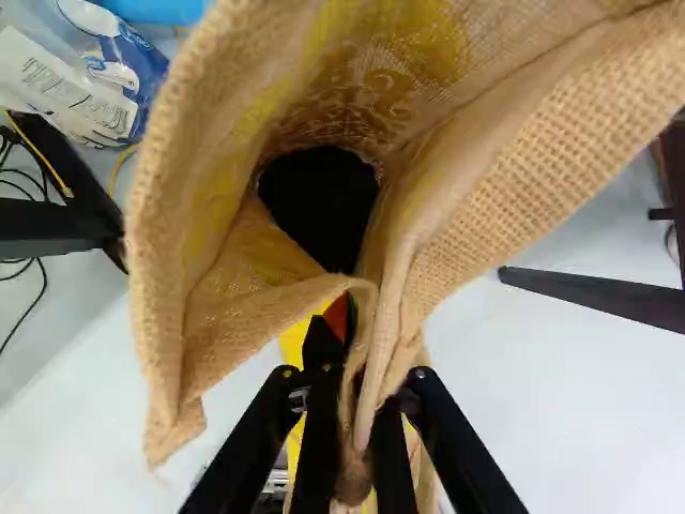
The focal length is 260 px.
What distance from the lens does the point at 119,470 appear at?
64.2cm

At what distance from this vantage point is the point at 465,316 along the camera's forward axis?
0.65m

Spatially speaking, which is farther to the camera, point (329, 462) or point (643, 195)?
point (643, 195)

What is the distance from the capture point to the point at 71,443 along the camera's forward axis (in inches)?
24.74

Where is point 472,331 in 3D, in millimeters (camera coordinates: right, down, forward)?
(308, 165, 652)

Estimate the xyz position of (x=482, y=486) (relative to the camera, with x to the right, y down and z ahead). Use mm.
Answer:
(42, 71, 81)

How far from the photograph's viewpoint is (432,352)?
0.65m

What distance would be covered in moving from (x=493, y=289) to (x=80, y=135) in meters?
0.92

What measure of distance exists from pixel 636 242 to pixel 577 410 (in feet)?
1.57

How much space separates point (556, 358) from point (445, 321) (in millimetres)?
323

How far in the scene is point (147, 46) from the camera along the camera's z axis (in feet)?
1.50

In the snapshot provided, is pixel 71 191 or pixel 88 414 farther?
pixel 88 414

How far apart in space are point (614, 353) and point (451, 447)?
91.4cm

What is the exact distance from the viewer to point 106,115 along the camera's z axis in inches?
17.03

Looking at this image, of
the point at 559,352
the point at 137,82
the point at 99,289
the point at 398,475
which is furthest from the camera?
the point at 559,352

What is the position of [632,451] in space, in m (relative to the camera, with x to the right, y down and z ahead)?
(0.831, 0.547, 0.716)

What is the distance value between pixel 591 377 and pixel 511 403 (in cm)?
23.5

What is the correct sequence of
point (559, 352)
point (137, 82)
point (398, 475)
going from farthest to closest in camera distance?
1. point (559, 352)
2. point (137, 82)
3. point (398, 475)

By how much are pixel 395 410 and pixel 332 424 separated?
27 mm

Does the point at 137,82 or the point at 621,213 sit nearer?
the point at 137,82

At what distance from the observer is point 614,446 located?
0.71m

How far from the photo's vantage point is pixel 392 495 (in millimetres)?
79

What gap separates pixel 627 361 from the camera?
26.95 inches
